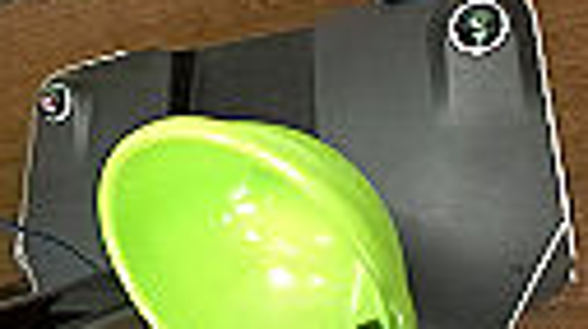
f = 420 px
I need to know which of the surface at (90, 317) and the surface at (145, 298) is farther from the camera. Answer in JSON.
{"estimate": "surface at (90, 317)"}
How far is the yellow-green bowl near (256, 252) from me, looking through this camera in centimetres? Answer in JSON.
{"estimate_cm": 17.9}
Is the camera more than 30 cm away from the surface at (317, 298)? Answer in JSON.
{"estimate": false}
